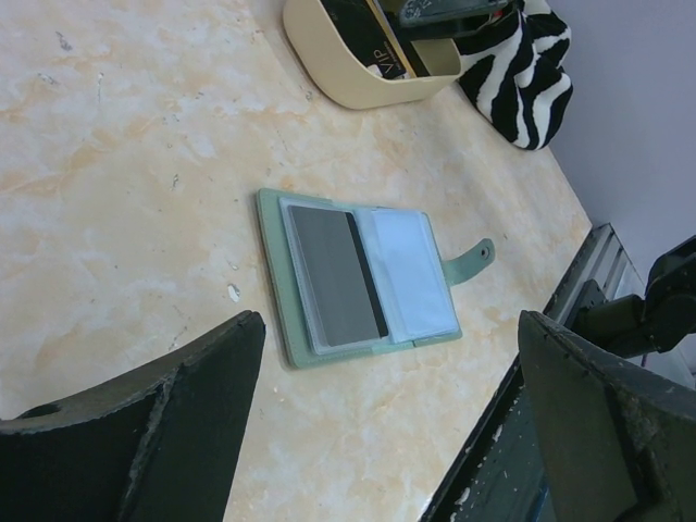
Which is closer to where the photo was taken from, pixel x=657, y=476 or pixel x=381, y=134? Pixel x=657, y=476
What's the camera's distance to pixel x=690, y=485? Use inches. 2.3 inches
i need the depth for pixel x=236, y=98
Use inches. 11.7 inches
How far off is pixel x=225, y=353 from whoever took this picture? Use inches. 4.6 inches
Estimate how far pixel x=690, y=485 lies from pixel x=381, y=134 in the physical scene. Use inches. 14.1 inches
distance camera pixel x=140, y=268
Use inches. 8.6 inches
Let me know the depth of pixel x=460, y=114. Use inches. 20.1 inches
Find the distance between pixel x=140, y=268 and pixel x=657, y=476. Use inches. 8.2 inches
